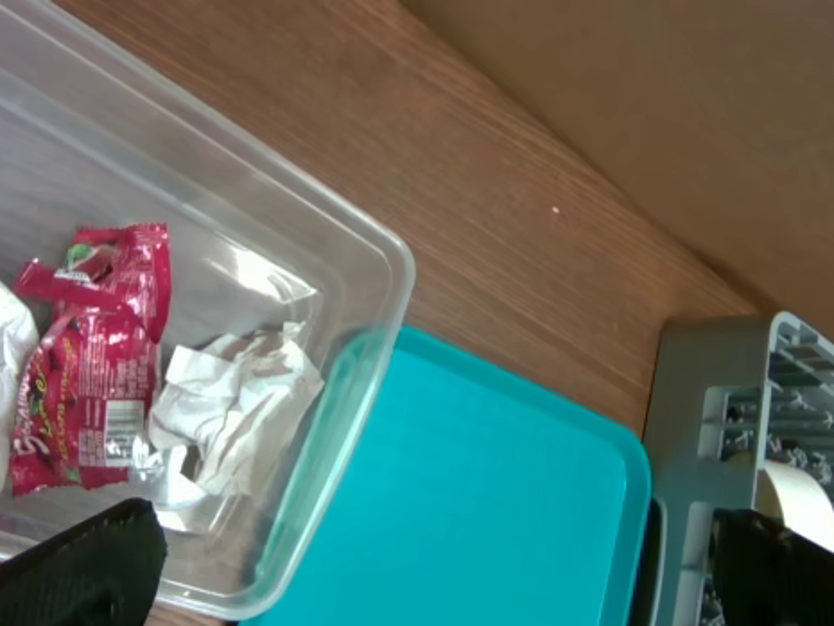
Move the end effector until it points at the teal tray at pixel (477, 544) — how far in each direction, sideways and vertical (millimetres)? Just the number. Positive means right and down.
(26, 251)
Distance, please: fingertips to the red wrapper at pixel (90, 379). In millimetres, please. Just the number.
257
How far should the end effector advance along its axis to be level with the teal tray at pixel (477, 544) (millimetres)? Just the number.
233
